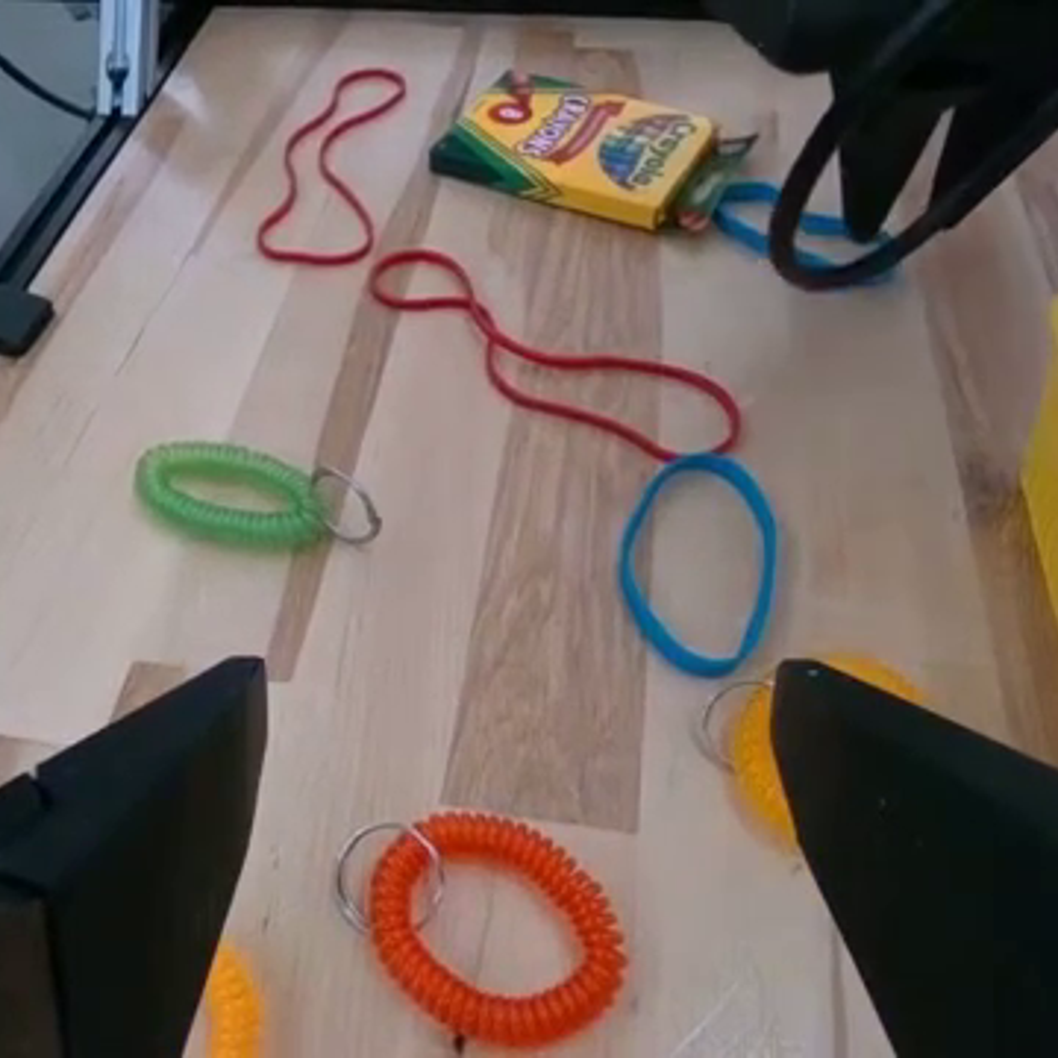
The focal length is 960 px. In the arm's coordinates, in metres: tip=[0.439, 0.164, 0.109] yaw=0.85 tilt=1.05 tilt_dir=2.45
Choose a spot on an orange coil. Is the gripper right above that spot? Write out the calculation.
Orange coil: pixel (509, 847)
Going straight down, the gripper lands at: (513, 983)
Error right in the image ≈ 0.001 m
Error up in the image ≈ 0.028 m
Image right, in the arm's axes = (cos(yaw), sin(yaw)) = (cos(0.85), sin(0.85)) = (0.660, 0.751)
Image up, in the arm's axes = (-sin(yaw), cos(yaw)) = (-0.751, 0.660)
Move = error right · image right + error up · image up = 0.001 · (0.660, 0.751) + 0.028 · (-0.751, 0.660) = (-0.020, 0.019) m
Target = tip + move = (0.439, 0.164) + (-0.020, 0.019) = (0.419, 0.183) m
Distance to move = √((-0.020)² + 0.019²) = 0.028 m
Lined up (within 0.02 m)? 0.028 ≥ 0.02, so no
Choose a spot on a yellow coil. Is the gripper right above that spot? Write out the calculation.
Yellow coil: pixel (745, 753)
Going straight down, the gripper lands at: (513, 983)
Error right in the image ≈ 0.057 m
Error up in the image ≈ 0.049 m
Image right, in the arm's axes = (cos(yaw), sin(yaw)) = (cos(0.85), sin(0.85)) = (0.660, 0.751)
Image up, in the arm's axes = (-sin(yaw), cos(yaw)) = (-0.751, 0.660)
Move = error right · image right + error up · image up = 0.057 · (0.660, 0.751) + 0.049 · (-0.751, 0.660) = (0.001, 0.075) m
Target = tip + move = (0.439, 0.164) + (0.001, 0.075) = (0.440, 0.239) m
Distance to move = √(0.001² + 0.075²) = 0.075 m
Lined up (within 0.02 m)? 0.075 ≥ 0.02, so no
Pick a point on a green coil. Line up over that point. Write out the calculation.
Green coil: pixel (283, 530)
Going straight down, the gripper lands at: (513, 983)
Error right in the image ≈ -0.060 m
Error up in the image ≈ 0.121 m
Image right, in the arm's axes = (cos(yaw), sin(yaw)) = (cos(0.85), sin(0.85)) = (0.660, 0.751)
Image up, in the arm's axes = (-sin(yaw), cos(yaw)) = (-0.751, 0.660)
Move = error right · image right + error up · image up = -0.060 · (0.660, 0.751) + 0.121 · (-0.751, 0.660) = (-0.130, 0.035) m
Target = tip + move = (0.439, 0.164) + (-0.130, 0.035) = (0.309, 0.199) m
Distance to move = √((-0.130)² + 0.035²) = 0.135 m
Lined up before the move (within 0.02 m)? 0.135 ≥ 0.02, so no
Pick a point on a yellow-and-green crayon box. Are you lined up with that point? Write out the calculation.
Yellow-and-green crayon box: pixel (595, 151)
Going straight down, the gripper lands at: (513, 983)
Error right in the image ≈ 0.047 m
Error up in the image ≈ 0.293 m
Image right, in the arm's axes = (cos(yaw), sin(yaw)) = (cos(0.85), sin(0.85)) = (0.660, 0.751)
Image up, in the arm's axes = (-sin(yaw), cos(yaw)) = (-0.751, 0.660)
Move = error right · image right + error up · image up = 0.047 · (0.660, 0.751) + 0.293 · (-0.751, 0.660) = (-0.189, 0.229) m
Target = tip + move = (0.439, 0.164) + (-0.189, 0.229) = (0.250, 0.393) m
Distance to move = √((-0.189)² + 0.229²) = 0.297 m
Lined up (within 0.02 m)? 0.297 ≥ 0.02, so no
